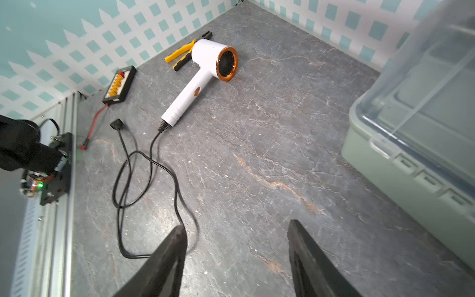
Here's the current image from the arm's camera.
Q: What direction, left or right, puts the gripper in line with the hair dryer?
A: Left.
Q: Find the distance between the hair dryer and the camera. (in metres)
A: 0.386 meters.
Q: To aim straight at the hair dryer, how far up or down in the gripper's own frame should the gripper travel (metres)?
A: 0.085 meters up.
